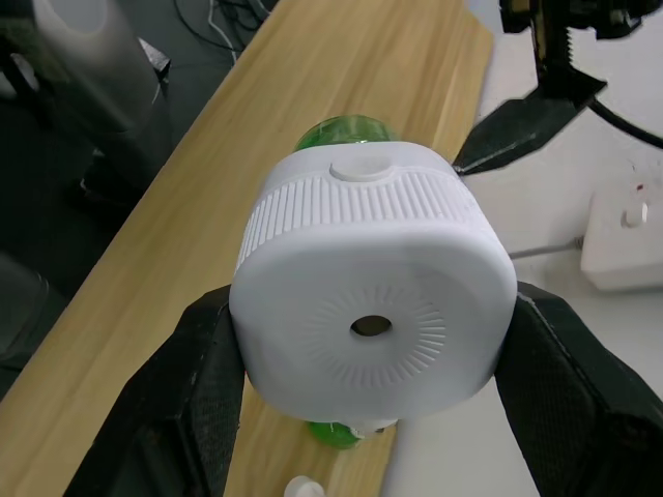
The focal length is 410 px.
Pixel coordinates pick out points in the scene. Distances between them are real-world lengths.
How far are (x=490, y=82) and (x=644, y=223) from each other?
1.267 feet

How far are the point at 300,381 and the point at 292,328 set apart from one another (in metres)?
0.02

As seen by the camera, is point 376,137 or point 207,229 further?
point 207,229

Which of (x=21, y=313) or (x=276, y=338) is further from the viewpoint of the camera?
(x=21, y=313)

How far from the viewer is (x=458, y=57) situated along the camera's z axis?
1.862 ft

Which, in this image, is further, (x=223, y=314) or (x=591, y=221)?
(x=591, y=221)

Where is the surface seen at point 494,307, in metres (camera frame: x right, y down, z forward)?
(0.030, 0.011, 0.076)

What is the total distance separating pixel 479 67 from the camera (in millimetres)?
595

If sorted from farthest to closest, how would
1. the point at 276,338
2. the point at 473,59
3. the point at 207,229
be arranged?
the point at 473,59 > the point at 207,229 > the point at 276,338

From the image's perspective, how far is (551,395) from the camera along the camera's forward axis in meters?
0.07

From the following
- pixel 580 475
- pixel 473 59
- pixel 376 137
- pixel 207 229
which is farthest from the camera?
pixel 473 59

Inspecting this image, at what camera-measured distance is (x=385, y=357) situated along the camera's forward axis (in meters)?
0.09

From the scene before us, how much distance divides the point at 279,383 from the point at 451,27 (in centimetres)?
62.0

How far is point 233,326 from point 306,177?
3.4 cm

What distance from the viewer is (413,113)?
0.48 metres

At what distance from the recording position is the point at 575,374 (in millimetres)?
61

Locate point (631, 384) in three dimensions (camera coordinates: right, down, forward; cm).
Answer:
(4.4, 2.1, 5.9)

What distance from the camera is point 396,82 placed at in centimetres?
47.5

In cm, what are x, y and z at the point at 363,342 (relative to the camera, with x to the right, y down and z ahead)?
(0.6, 2.0, 8.4)

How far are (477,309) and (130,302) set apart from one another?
0.778ft

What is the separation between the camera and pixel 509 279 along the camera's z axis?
0.07m

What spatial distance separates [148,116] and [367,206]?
17.44 inches

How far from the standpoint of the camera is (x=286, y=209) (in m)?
0.08
